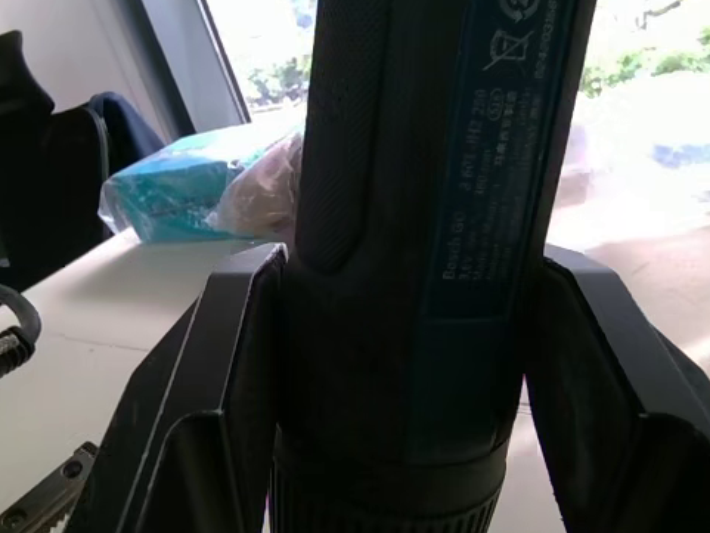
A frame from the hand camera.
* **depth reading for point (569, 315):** 7.3 centimetres.
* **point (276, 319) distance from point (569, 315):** 4.0 centimetres.
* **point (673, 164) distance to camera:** 40.3 centimetres.
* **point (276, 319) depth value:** 8.5 centimetres.
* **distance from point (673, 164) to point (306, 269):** 40.6 centimetres.
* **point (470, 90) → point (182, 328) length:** 4.4 centimetres.
